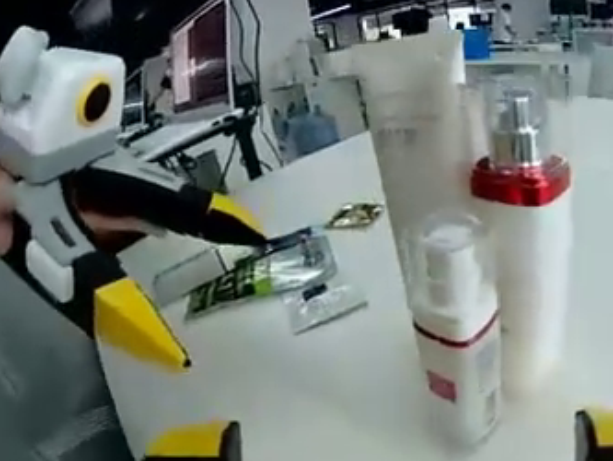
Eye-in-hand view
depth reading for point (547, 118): 12 centimetres
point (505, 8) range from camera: 444 centimetres
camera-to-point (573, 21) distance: 343 centimetres
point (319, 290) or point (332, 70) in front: point (319, 290)
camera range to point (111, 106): 20 centimetres
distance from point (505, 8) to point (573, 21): 126 centimetres
